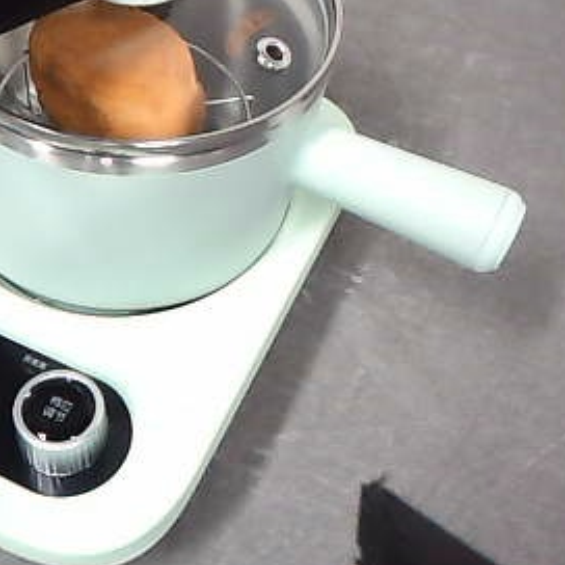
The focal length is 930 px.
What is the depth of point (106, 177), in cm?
31.0
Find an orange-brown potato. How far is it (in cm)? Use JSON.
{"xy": [113, 67], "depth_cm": 34.2}
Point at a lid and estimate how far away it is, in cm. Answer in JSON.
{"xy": [260, 15], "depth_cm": 37.5}
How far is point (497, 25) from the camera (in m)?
0.573
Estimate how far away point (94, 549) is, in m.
0.325
